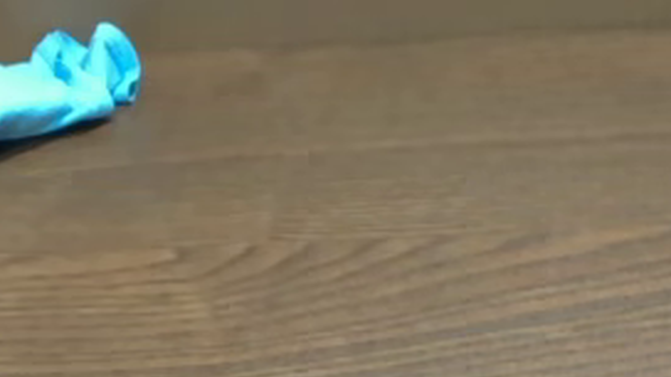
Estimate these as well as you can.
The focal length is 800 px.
Estimate depth: the spot at (38, 99). Answer: ~19.3 inches
The spot at (349, 166) is how far from the camera? Answer: ~18.2 inches
What's the straight distance from the spot at (245, 57) over to the spot at (312, 232)? Answer: ~9.1 inches
Need the camera-distance difference: the spot at (245, 57) minus the spot at (312, 232). Answer: ~7.4 inches
In this picture, how far from the camera is the spot at (573, 373)? Answer: ~12.7 inches
What is the depth value of the spot at (329, 195)? Answer: ~17.2 inches
Give me the depth of the spot at (53, 156). Answer: ~19.2 inches
